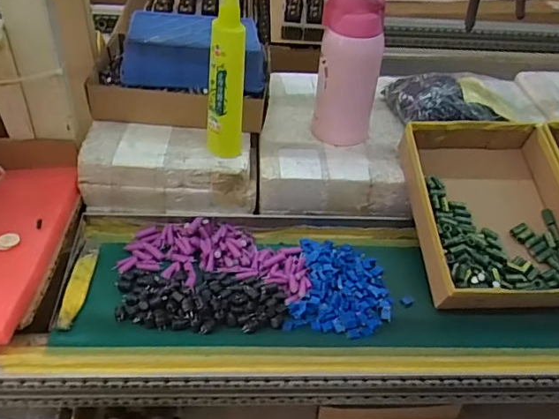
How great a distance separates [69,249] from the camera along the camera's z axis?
573 mm

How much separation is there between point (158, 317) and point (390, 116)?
17.43 inches

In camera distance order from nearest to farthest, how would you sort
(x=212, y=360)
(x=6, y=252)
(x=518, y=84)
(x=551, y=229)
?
(x=212, y=360) < (x=6, y=252) < (x=551, y=229) < (x=518, y=84)

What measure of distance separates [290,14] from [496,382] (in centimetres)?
70.5

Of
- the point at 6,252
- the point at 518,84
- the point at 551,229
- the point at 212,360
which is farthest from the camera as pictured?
the point at 518,84

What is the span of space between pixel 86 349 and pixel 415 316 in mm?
353

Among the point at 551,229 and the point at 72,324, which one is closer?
the point at 72,324

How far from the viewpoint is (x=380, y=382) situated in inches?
19.42

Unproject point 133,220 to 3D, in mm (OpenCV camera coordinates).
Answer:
(-178, 13, 610)

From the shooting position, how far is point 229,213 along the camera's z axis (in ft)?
2.170

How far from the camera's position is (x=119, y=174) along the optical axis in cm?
62.1

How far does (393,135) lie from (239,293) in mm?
326

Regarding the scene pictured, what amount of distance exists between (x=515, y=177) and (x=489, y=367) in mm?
286

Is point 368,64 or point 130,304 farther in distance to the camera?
point 368,64

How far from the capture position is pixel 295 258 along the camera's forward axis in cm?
57.8

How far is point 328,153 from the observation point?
667 mm

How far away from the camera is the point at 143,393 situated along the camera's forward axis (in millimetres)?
484

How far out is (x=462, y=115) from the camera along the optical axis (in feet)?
2.253

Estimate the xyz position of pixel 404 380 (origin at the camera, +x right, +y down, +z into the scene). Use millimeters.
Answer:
(123, 168, 498)

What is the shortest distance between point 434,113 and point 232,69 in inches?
11.59

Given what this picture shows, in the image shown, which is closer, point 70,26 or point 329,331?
point 329,331

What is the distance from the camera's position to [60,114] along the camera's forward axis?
0.611 meters

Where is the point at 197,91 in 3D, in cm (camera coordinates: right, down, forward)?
(-11.1, -16.0, 67.1)
